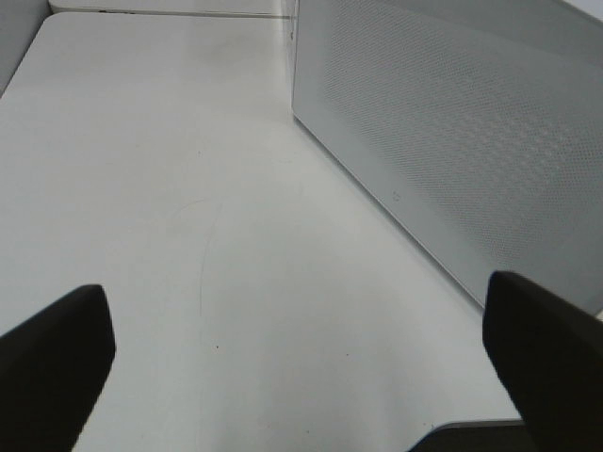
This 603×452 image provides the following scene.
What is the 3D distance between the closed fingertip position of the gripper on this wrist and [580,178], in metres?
0.229

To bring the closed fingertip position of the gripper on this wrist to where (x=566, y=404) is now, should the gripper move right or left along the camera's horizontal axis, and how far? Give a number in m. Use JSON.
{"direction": "right", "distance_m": 0.052}

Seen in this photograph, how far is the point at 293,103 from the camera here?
542mm

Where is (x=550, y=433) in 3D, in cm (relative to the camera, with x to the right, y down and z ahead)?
(5.2, 4.7, 9.7)

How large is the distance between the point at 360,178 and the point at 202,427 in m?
0.273

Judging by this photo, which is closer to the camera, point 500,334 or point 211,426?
point 500,334

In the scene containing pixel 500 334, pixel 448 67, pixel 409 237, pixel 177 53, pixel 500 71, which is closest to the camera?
pixel 500 334

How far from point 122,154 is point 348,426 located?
0.357 m

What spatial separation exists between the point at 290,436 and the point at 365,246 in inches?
7.07

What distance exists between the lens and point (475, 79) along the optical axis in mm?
311

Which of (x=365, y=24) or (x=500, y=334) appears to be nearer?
(x=500, y=334)

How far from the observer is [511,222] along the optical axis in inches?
13.03

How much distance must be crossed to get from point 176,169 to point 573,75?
0.373 m

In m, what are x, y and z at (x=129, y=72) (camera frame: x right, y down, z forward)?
(-0.221, -0.174, 0.609)

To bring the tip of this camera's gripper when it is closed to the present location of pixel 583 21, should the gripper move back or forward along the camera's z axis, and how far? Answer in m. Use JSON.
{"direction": "forward", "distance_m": 0.118}

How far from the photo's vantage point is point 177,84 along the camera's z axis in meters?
0.596

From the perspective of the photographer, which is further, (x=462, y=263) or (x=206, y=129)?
(x=206, y=129)

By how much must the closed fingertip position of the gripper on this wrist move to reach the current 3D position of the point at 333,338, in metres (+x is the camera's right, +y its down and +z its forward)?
(0.027, 0.076, 0.258)

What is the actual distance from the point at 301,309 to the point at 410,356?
95 mm

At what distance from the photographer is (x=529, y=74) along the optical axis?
0.906 ft

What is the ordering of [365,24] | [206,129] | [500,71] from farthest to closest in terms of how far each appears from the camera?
[206,129], [365,24], [500,71]

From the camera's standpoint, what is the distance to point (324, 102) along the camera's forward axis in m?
0.483

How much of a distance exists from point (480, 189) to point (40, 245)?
15.03 inches

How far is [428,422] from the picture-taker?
0.340m

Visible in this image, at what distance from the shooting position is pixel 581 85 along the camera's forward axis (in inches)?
9.94

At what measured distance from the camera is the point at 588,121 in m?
0.257

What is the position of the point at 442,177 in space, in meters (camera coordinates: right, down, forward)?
(0.115, -0.023, 0.375)
